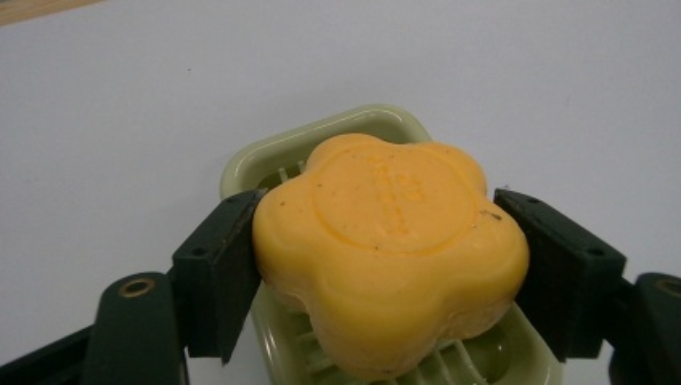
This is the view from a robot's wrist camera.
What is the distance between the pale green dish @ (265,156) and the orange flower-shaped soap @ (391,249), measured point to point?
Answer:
About 8.8 cm.
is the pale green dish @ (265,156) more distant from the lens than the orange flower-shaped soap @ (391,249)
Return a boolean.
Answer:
true
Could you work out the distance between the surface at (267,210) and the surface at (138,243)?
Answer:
approx 11.2 cm
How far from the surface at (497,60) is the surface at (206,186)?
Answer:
The distance is about 17.5 cm.
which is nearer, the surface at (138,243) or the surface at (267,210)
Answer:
The surface at (267,210) is nearer.
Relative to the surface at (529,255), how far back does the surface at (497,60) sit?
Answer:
Around 12.5 cm deeper.
